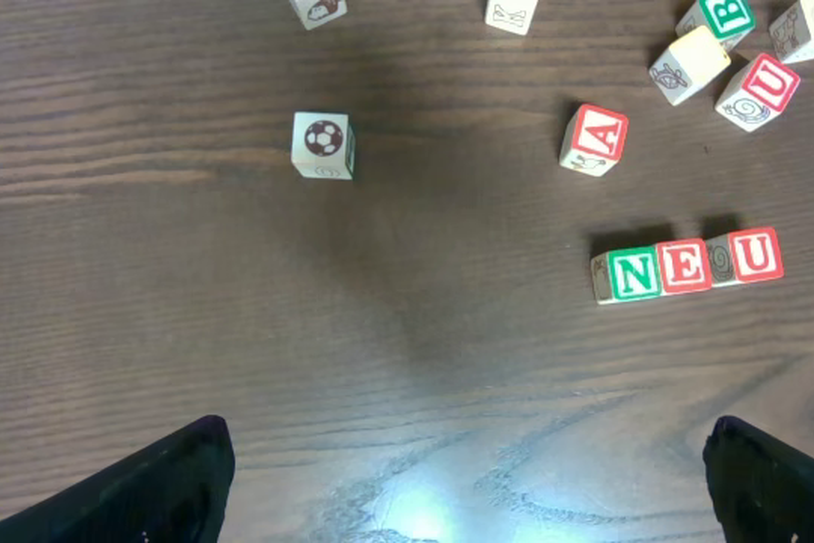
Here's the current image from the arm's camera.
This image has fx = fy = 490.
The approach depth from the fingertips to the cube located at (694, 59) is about 25 centimeters.
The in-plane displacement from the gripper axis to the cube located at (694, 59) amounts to 14 centimeters to the right and 6 centimeters up.
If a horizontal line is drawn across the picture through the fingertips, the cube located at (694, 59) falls above it.
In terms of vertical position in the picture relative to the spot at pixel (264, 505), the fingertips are further up.
